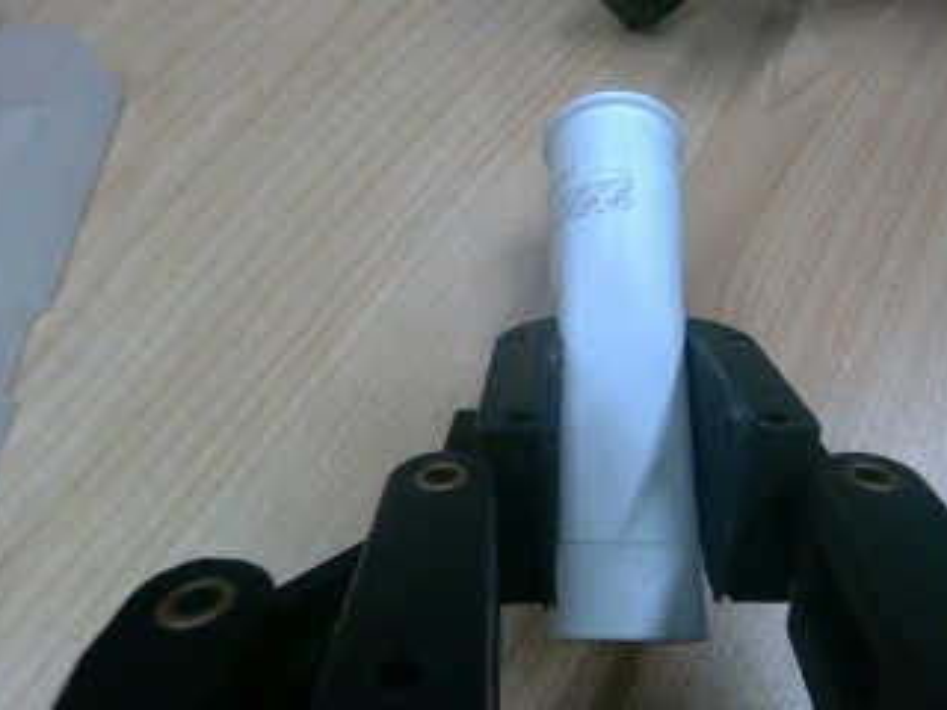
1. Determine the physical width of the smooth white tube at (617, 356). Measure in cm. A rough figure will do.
2 centimetres
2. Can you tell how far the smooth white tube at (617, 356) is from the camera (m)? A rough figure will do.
0.09 metres
